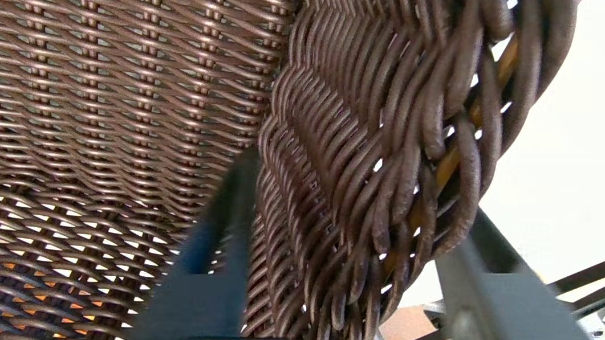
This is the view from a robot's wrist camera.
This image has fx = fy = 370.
pixel (2,102) camera distance	19.8 centimetres
pixel (57,154) camera distance	21.3 centimetres
pixel (149,106) camera distance	19.7 centimetres
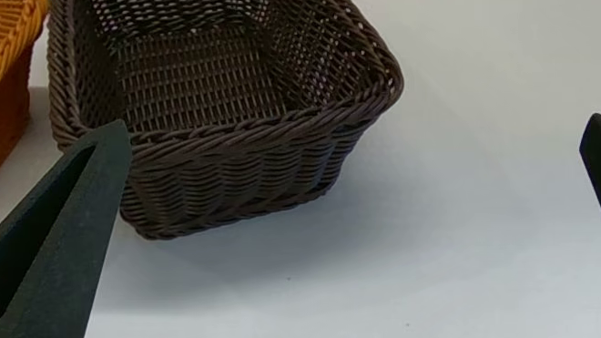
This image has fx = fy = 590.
pixel (531,29) camera distance	57.6 centimetres
pixel (125,283) camera distance	33.7 centimetres
pixel (546,214) camera distance	38.1 centimetres
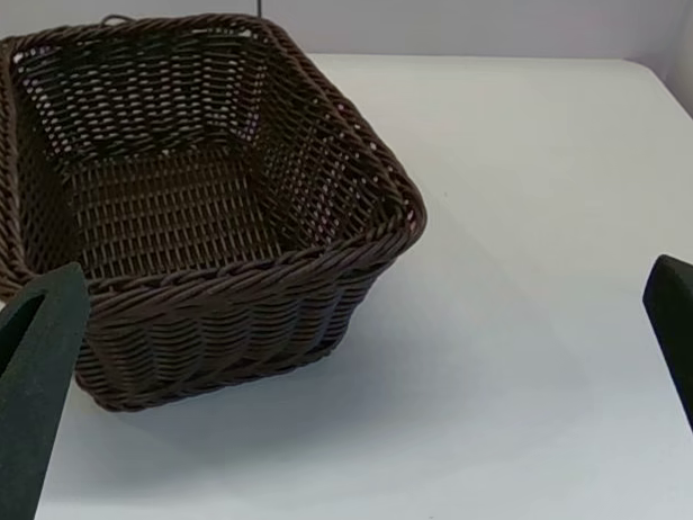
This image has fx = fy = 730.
pixel (628,411) camera distance	36.8 centimetres
pixel (644,417) camera distance	36.6 centimetres
pixel (338,277) camera distance	32.7 centimetres
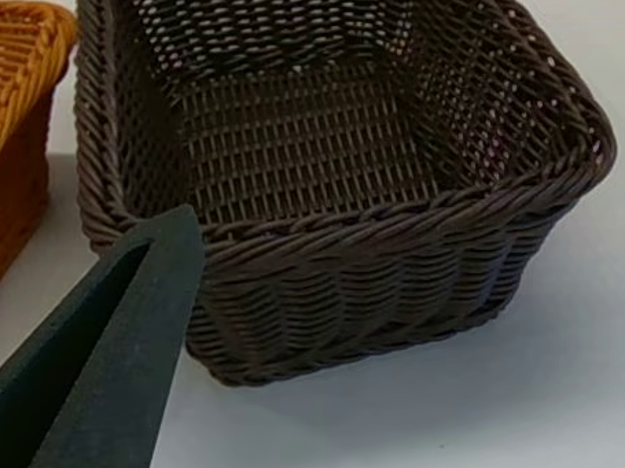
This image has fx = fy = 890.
pixel (333,331) camera distance	35.2 centimetres
pixel (503,165) camera distance	40.4 centimetres
pixel (95,357) camera distance	9.5 centimetres
